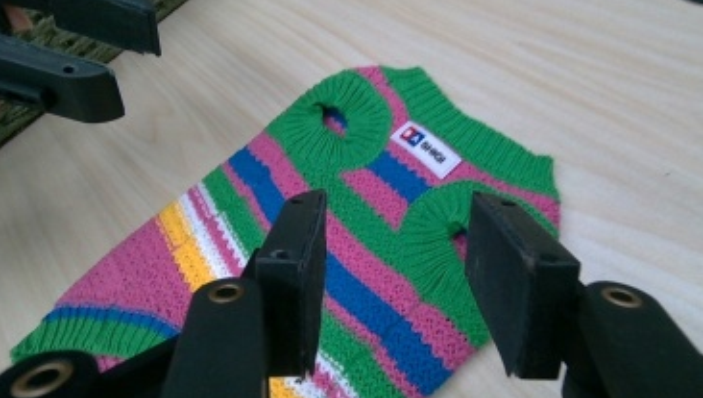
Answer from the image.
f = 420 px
* **the sweater near (335, 241) distance from viewpoint:** 20 centimetres.
* **point (636, 181) depth:** 18 centimetres.
* **further back: point (648, 120) or point (219, 204):** Point (219, 204).
* **proximity winner point (387, 358) vs point (527, 83):** Point (387, 358).
* **point (379, 320) camera range:** 18 centimetres.
